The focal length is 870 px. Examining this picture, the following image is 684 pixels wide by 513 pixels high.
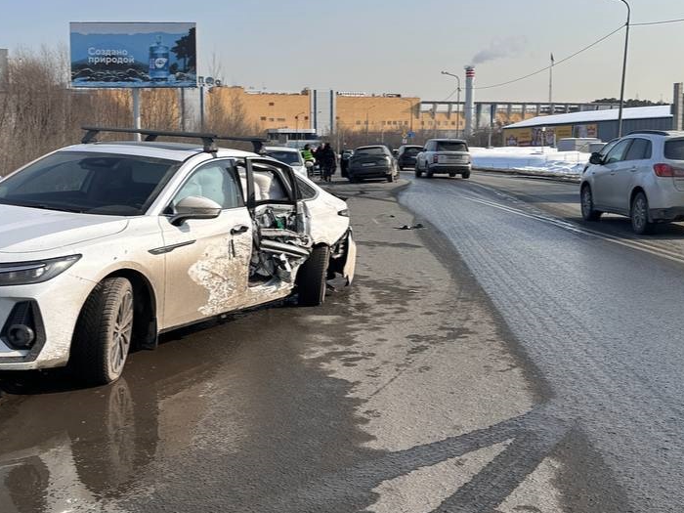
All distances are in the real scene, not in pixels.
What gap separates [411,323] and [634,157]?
31.4 feet

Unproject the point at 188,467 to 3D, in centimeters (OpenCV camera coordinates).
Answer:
(-78, 107, 440)

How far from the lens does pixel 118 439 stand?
472 cm

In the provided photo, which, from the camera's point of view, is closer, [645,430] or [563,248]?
[645,430]

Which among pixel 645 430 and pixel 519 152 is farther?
pixel 519 152

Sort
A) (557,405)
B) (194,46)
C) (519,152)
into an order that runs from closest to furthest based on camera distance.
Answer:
(557,405) → (194,46) → (519,152)

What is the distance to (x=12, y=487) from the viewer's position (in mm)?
4017

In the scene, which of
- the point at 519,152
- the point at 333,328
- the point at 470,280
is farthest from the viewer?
the point at 519,152

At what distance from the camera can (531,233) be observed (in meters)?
15.9

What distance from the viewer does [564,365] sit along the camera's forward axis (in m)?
6.67

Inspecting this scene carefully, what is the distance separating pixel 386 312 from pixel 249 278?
1.94 metres

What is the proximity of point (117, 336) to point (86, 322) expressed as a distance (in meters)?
0.30

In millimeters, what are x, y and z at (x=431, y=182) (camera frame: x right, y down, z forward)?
(3707, -3109, 36464)

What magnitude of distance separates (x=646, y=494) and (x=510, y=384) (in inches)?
74.0

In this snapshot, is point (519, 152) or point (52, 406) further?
point (519, 152)

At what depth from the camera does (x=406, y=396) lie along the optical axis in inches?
228

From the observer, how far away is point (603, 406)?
18.6 feet

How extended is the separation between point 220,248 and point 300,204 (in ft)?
6.18

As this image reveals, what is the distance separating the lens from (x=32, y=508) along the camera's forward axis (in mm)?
3807

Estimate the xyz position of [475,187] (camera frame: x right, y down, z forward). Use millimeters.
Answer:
(4898, -2571, 32354)

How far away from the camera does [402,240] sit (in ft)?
48.6

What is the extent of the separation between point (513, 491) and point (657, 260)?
909cm

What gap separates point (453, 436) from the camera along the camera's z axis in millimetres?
5003
